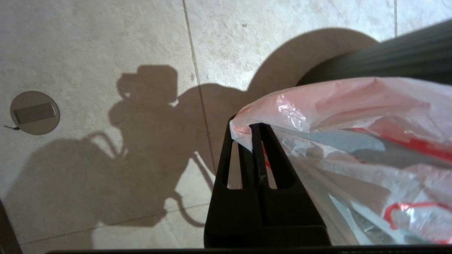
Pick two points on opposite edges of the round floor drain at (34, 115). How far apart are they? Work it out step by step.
Real size: about 5.8 cm
Edges: (34, 91), (34, 134)
Size in pixels = 134 - 91 = 43 px
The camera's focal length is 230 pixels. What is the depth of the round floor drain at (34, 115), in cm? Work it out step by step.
Distance from the camera = focal length * real size / size in pixels = 230 * 5.8 / 43 = 31.0 cm
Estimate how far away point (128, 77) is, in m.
0.311
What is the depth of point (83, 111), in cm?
31.3
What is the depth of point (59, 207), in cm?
33.7
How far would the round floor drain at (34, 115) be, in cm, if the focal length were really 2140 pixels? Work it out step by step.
Distance from the camera = focal length * real size / size in pixels = 2140 * 5.8 / 43 = 288.7 cm
